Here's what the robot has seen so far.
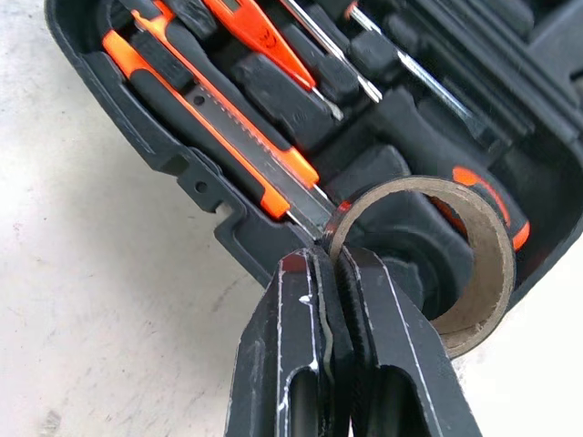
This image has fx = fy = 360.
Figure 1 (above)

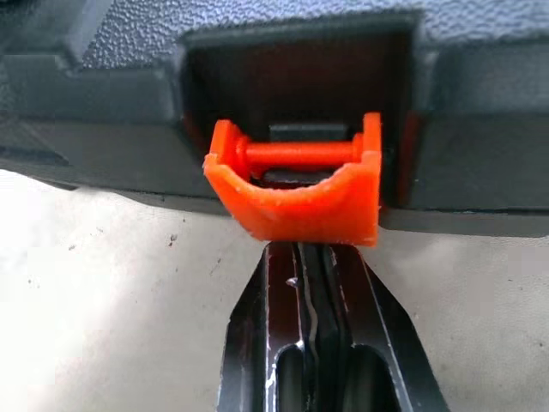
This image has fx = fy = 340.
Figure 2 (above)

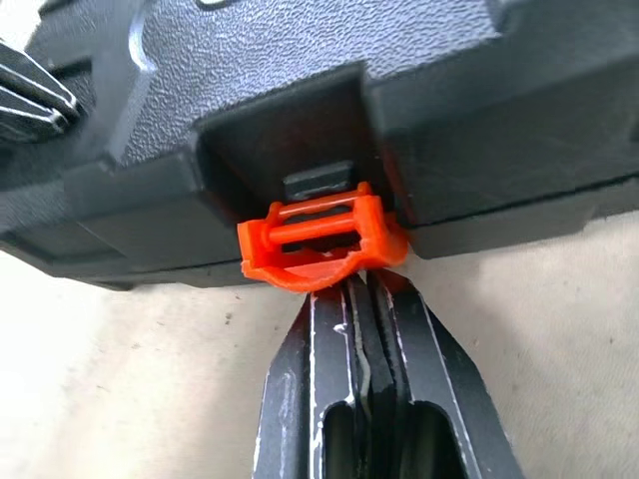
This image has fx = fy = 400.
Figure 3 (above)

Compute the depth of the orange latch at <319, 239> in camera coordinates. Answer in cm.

approximately 7.7cm

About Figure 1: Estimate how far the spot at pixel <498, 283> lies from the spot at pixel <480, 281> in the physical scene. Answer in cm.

approximately 0.8cm

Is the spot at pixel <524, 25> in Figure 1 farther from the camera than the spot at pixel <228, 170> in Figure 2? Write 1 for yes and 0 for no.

1

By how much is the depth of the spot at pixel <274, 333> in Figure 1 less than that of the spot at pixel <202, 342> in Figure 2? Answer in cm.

3.6cm

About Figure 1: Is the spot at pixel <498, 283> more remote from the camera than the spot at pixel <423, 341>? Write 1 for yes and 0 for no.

1

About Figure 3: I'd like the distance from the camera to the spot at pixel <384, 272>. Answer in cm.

approximately 8.4cm

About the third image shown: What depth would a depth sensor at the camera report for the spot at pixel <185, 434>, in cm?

approximately 11.8cm

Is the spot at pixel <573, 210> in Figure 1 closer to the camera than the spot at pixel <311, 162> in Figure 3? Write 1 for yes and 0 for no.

0

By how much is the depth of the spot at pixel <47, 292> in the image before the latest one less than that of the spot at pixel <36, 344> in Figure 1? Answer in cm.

5.6cm

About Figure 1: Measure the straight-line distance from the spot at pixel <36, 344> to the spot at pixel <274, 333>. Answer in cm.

approximately 16.8cm

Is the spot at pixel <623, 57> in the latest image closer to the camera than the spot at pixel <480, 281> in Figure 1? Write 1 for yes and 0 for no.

1

